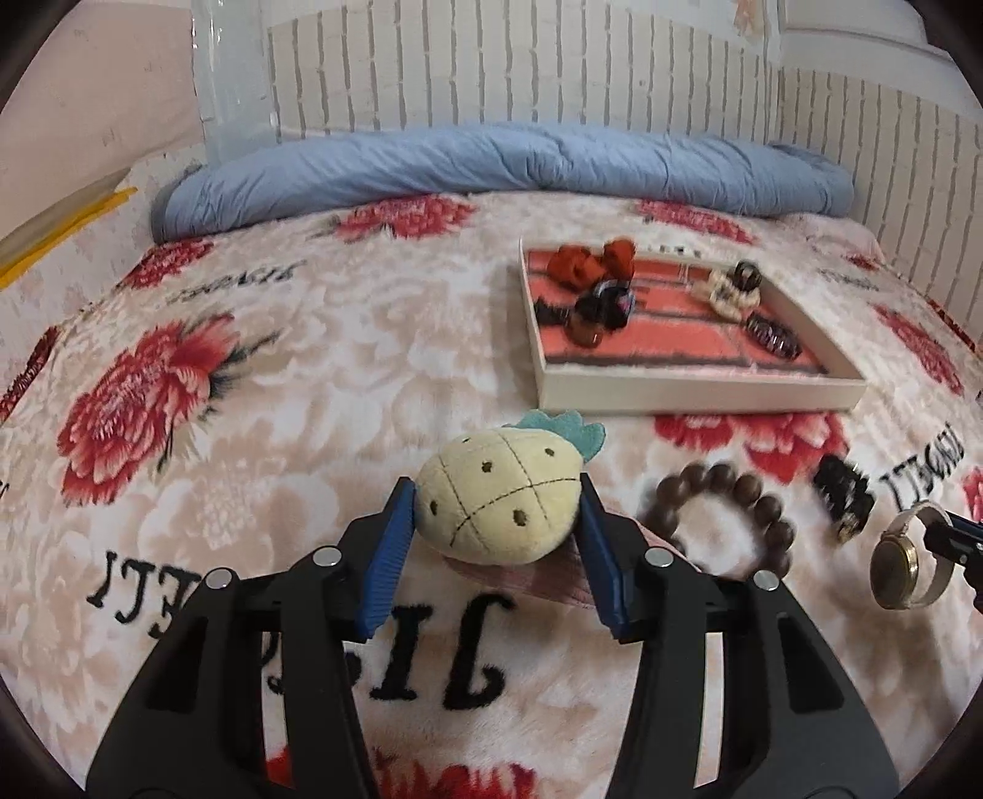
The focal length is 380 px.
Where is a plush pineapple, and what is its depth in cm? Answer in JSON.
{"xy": [499, 495], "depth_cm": 10.4}
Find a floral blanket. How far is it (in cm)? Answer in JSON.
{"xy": [247, 397], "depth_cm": 25.2}
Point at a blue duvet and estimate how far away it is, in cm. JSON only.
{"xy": [732, 176], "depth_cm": 70.1}
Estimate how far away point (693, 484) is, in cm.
19.1
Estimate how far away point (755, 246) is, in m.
0.556
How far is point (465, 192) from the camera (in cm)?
71.9
